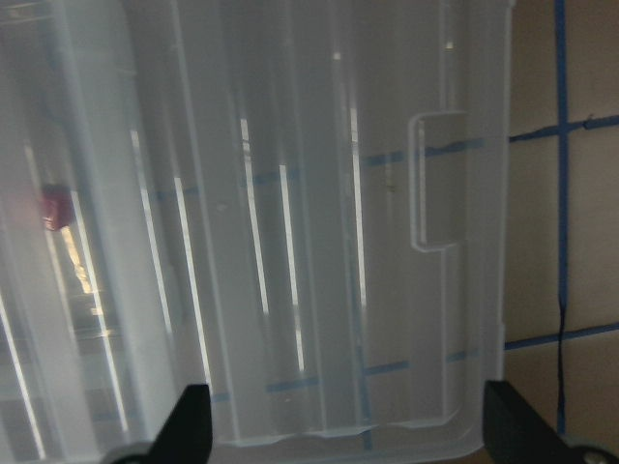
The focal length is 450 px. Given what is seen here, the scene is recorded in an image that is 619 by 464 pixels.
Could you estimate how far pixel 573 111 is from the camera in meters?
0.45

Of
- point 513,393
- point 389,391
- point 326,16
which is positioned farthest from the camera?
point 389,391

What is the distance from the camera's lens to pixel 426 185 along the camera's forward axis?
18.03 inches

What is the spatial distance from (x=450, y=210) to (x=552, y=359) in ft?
0.73

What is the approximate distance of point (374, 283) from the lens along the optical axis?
48.1cm

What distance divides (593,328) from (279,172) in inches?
15.71

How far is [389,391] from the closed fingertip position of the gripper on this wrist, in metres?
0.38

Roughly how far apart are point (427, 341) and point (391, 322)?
4.8 cm

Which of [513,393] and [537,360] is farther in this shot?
[537,360]

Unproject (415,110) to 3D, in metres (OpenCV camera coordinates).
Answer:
(0.098, -0.116, 0.439)

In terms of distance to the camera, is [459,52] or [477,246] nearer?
[459,52]

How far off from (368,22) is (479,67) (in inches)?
4.54

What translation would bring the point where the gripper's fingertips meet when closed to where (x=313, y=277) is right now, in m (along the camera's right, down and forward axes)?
(-0.012, -0.008, 0.316)

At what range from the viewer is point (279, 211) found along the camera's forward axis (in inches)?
17.91

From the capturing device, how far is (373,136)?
44.3 centimetres

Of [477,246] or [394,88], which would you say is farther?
[477,246]

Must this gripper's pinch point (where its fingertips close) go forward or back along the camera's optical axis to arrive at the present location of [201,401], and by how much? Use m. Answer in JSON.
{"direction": "back", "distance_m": 0.025}

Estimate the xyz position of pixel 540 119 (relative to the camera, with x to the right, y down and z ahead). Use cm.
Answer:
(22.6, -11.0, 44.8)

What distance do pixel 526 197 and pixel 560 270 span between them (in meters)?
0.10

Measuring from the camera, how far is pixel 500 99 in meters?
0.44

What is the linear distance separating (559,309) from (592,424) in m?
0.17

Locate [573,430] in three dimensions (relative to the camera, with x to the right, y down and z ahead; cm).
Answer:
(31.6, 24.7, 54.4)

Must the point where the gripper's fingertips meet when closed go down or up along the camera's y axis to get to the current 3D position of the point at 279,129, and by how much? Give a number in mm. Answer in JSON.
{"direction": "up", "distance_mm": 157}

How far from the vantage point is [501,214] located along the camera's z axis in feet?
1.54

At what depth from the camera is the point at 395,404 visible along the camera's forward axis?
0.52m

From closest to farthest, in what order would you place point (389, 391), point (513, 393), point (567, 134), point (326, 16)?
point (513, 393), point (326, 16), point (567, 134), point (389, 391)

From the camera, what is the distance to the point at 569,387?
20.79 inches
